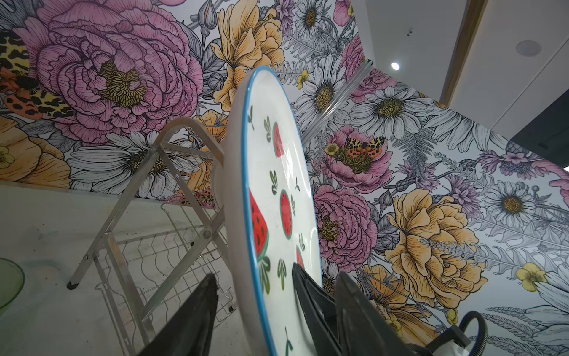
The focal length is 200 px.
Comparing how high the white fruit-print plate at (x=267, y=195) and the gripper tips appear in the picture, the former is higher.
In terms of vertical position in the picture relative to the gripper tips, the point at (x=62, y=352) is further down.
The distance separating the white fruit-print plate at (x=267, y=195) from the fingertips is 57 mm.
